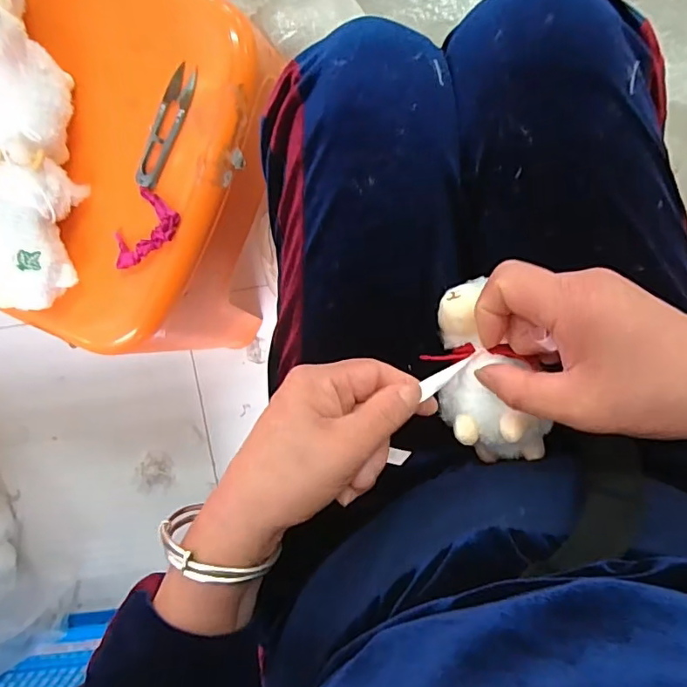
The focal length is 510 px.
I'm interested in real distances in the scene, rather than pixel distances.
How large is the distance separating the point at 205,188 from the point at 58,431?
585 millimetres

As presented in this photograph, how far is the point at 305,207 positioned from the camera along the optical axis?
30.9 cm

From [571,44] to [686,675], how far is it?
11.35 inches

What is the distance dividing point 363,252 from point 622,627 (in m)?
0.220

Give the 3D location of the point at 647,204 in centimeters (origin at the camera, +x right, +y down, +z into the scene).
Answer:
(17.0, -7.8, 28.7)

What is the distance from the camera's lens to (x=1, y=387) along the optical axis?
0.829m

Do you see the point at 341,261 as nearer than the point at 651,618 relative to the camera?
No

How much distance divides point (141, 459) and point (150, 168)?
52.2 centimetres

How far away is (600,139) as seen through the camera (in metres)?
0.275

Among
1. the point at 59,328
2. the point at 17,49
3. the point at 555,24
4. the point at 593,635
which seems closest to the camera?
the point at 593,635

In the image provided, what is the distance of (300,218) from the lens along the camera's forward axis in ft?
1.035

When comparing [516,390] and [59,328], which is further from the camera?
[59,328]

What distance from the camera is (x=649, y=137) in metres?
0.285

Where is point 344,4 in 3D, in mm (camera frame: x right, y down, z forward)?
(1, -349, 529)

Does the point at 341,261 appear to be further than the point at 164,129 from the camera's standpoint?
No

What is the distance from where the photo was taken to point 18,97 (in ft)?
1.301

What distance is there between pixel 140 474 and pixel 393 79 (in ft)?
2.367

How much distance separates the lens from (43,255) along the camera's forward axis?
41.6 cm

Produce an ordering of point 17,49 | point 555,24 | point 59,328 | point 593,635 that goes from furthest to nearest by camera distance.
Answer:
1. point 59,328
2. point 17,49
3. point 555,24
4. point 593,635

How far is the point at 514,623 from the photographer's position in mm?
224

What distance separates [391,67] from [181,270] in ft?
0.834

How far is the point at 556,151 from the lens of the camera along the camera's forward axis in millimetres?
282

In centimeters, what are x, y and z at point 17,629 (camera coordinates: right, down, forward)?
(-47.0, 41.1, 74.0)
